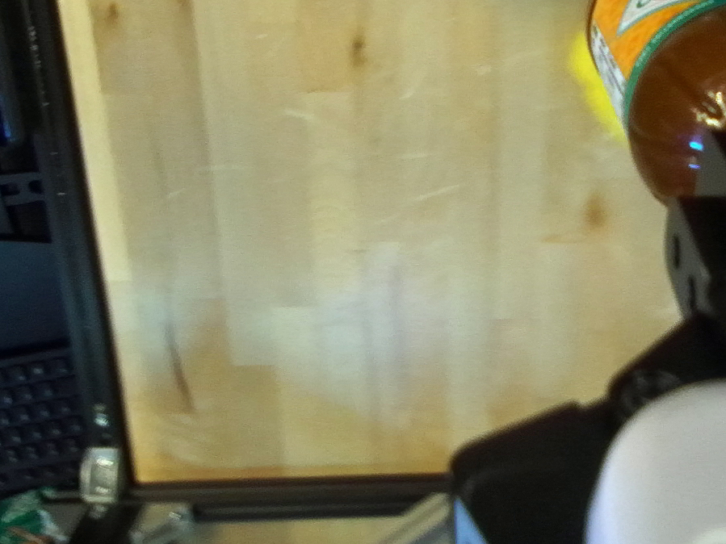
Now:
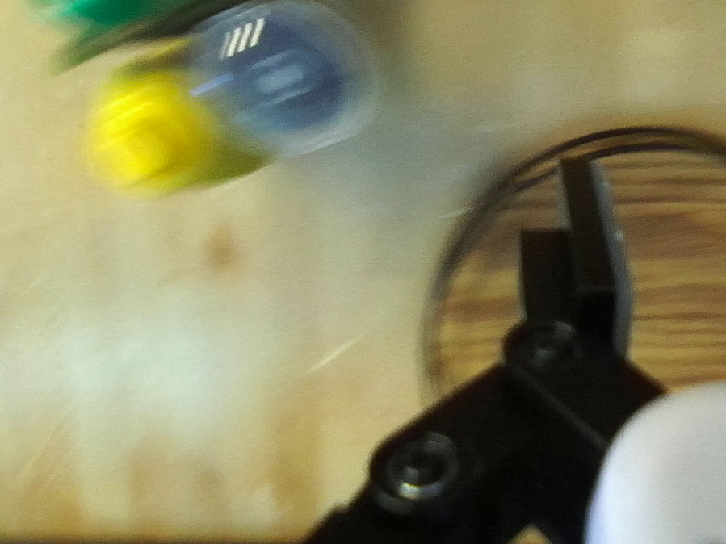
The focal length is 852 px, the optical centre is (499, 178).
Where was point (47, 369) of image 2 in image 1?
[435, 325]
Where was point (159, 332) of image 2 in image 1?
[537, 288]
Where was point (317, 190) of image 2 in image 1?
hidden
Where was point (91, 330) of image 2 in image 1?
[477, 288]
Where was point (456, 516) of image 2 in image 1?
on the gripper
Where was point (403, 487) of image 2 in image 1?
on the gripper
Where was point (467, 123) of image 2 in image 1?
out of view
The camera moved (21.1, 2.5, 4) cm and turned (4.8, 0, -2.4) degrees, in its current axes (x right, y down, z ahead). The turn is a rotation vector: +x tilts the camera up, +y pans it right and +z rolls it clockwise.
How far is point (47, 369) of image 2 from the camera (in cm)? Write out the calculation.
Match in image 1: (435, 325)
Lens distortion: small
With the camera's turn undone = (435, 325) rotated by (-4.8, 0, 2.4) degrees = (426, 397)
Parallax in x = 426 − 47 = 379 px
Pixels from centre = 426 − 499 = -73 px
Depth = (focal length × move right − pixels from centre × move ahead) / parallax = (852 × 21.1 − (-73) × 4) / 379 = (17977.2 − (-292)) / 379 = 18269.2 / 379 = 48.2 cm
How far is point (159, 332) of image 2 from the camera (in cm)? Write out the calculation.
Match in image 1: (537, 288)
Lens distortion: small
With the camera's turn undone = (537, 288) rotated by (-4.8, 0, 2.4) degrees = (531, 363)
Parallax in x = 531 − 159 = 372 px
Pixels from centre = 531 − 499 = 32 px
Depth = (focal length × move right − pixels from centre × move ahead) / parallax = (852 × 21.1 − 32 × 4) / 372 = (17977.2 − 128) / 372 = 17849.2 / 372 = 48.0 cm
